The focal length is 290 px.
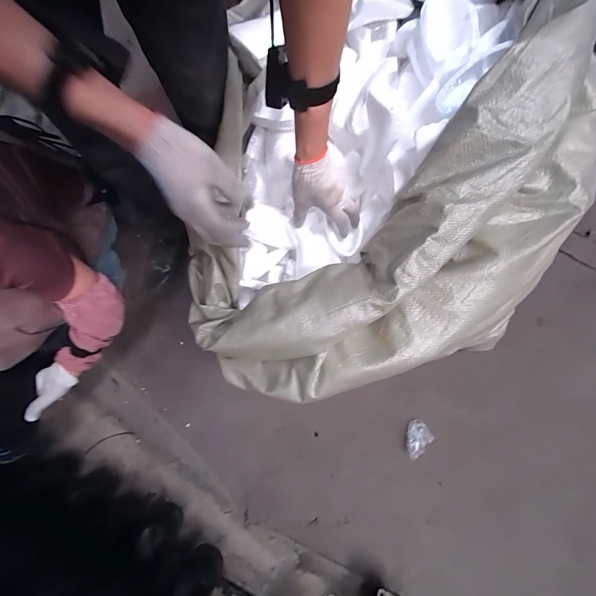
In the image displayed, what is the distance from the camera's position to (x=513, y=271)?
42.9cm

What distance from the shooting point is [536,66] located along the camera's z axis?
376 millimetres

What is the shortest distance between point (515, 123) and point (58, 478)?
1.230 metres

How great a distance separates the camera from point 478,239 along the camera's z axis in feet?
1.459

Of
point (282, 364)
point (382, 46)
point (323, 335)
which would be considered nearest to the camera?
point (323, 335)

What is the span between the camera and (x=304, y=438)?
2.789ft

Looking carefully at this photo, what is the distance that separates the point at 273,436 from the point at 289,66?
0.860 meters

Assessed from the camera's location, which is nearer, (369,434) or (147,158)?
(147,158)

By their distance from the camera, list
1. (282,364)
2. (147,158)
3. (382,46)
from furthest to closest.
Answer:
(382,46) > (282,364) > (147,158)

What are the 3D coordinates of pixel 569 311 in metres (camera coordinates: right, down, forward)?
(0.927, 0.046, 0.986)

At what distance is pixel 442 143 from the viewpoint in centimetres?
44.1

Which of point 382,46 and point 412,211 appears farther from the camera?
point 382,46

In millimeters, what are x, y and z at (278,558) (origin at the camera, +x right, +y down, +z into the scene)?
(-50, 688, 760)

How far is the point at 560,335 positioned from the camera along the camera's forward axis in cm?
97.5

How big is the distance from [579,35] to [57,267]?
2.822ft

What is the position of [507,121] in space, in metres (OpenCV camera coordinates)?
(0.288, -0.243, 0.396)

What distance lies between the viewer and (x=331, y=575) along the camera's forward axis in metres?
0.747

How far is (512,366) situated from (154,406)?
1192 mm

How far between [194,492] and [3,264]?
0.724 meters

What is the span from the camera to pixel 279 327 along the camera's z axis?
0.440 metres

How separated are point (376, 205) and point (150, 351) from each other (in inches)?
30.94

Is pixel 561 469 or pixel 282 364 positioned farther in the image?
pixel 561 469

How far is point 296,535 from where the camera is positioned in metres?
0.776
